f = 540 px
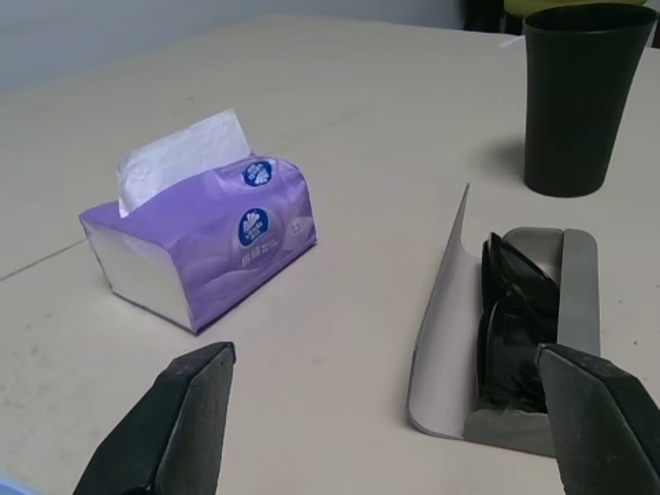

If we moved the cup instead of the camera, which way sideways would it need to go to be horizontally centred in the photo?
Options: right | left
left
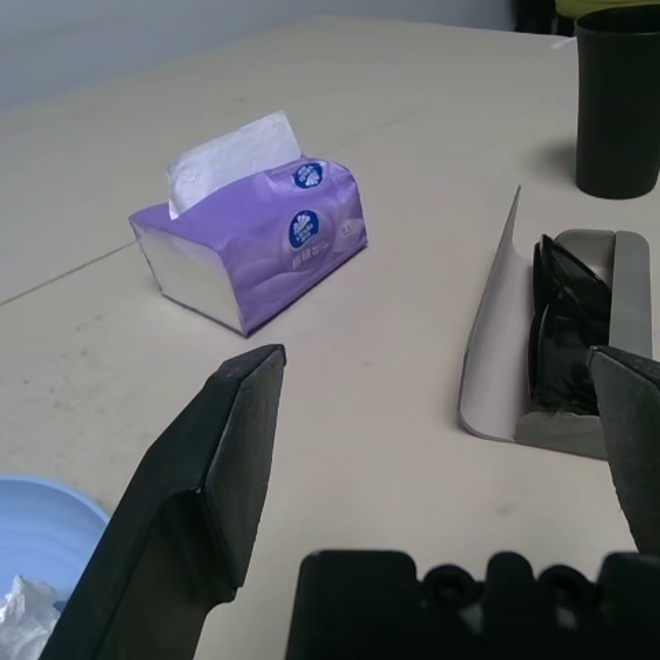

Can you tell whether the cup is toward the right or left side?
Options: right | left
right
